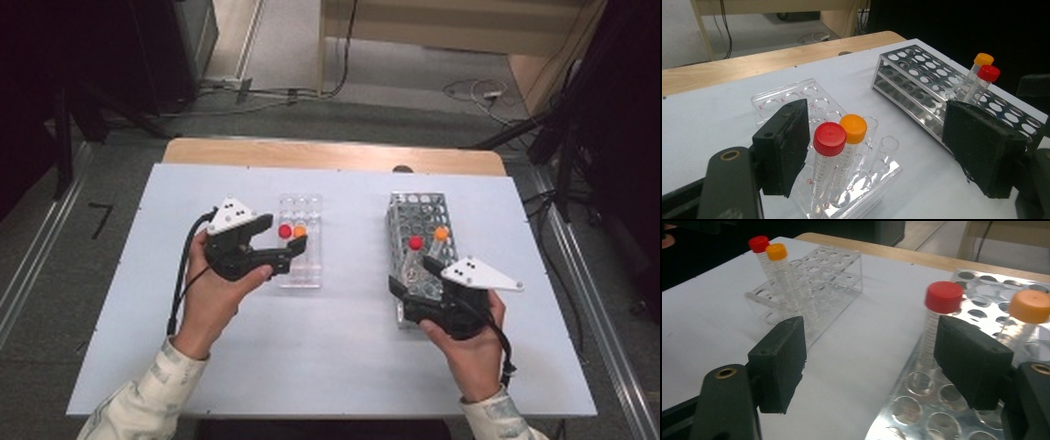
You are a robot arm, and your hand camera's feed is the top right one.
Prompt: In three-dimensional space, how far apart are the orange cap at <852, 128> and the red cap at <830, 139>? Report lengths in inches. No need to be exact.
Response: 1 in.

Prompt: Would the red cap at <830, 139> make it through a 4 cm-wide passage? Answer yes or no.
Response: Yes.

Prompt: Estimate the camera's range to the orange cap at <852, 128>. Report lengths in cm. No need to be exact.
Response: 14 cm.

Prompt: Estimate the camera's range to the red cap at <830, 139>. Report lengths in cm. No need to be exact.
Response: 12 cm.

